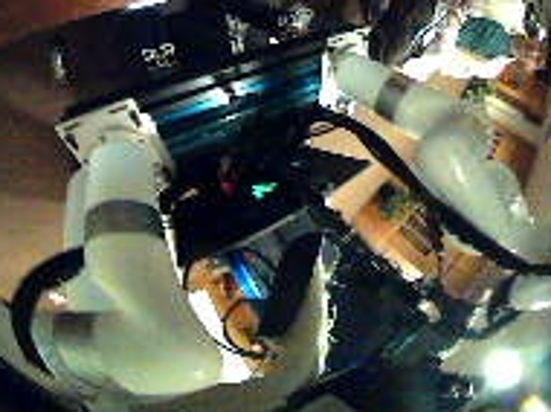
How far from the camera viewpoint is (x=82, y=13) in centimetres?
10.1

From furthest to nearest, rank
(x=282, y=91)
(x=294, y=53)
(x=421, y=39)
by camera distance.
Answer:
1. (x=421, y=39)
2. (x=282, y=91)
3. (x=294, y=53)

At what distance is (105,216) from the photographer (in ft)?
0.684

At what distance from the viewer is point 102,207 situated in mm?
212

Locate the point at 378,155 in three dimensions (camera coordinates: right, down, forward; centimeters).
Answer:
(14.3, -5.9, 29.6)

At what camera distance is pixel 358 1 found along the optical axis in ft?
2.930

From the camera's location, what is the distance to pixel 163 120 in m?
0.294

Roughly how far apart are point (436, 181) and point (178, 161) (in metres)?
0.394

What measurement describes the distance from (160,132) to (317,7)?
3.689ft

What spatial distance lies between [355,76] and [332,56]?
62 mm

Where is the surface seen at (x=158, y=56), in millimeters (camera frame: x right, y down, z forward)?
(-179, -195, 244)

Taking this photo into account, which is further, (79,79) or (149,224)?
(79,79)

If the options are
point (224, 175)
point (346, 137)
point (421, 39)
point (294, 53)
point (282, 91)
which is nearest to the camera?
point (294, 53)

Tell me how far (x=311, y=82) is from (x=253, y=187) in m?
0.242

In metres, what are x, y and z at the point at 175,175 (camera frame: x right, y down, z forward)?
(-0.180, -0.042, 0.394)

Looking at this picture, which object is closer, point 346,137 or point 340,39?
point 340,39

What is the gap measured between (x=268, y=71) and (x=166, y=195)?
0.288 m

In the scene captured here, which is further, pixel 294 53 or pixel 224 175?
pixel 224 175

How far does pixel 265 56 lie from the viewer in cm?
28.5

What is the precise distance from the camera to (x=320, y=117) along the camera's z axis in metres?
0.365

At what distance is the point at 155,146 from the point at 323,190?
26.0 centimetres

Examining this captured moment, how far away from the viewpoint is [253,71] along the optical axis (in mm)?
306

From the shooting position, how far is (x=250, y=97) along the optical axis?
33.7 cm
